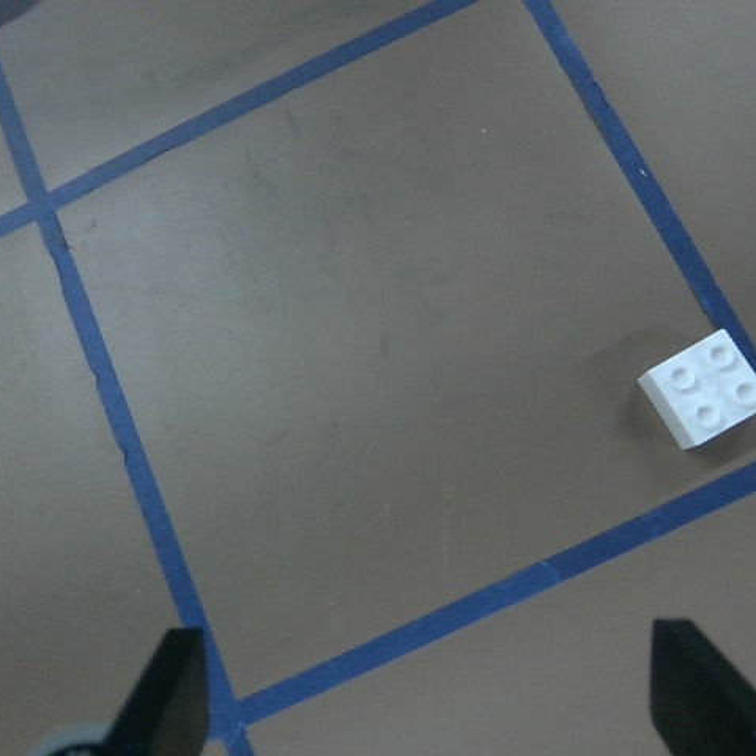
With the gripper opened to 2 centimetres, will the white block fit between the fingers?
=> no
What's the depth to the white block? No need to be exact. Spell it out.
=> twenty-six centimetres
